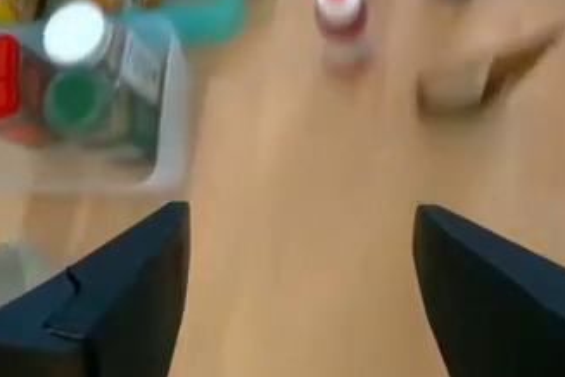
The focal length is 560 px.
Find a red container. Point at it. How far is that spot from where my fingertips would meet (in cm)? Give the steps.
Where the fingertips would meet: pixel (300, 228), depth ≈ 11.0 cm
Red container: pixel (4, 71), depth ≈ 40.9 cm
Ahead = object depth - fingertip depth = 40.9 - 11.0 = 29.9 cm
Right of the fingertips ≈ -18.9 cm
Down from the fingertips ≈ -6.2 cm
Distance = √(ahead² + right² + down²) = √(29.9² + (-18.9)² + (-6.2)²) = 35.9 cm
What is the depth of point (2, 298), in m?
0.445
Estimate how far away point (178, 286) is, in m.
0.095
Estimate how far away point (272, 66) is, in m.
0.449
